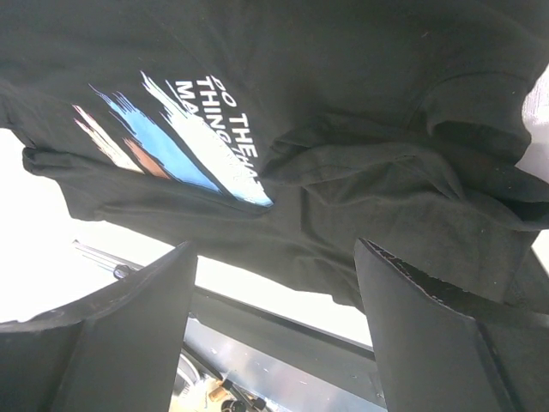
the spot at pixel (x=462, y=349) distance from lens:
0.06 m
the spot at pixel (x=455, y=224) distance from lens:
0.18 m
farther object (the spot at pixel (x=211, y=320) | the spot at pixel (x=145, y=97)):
the spot at pixel (x=211, y=320)
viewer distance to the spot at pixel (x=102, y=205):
0.48 m
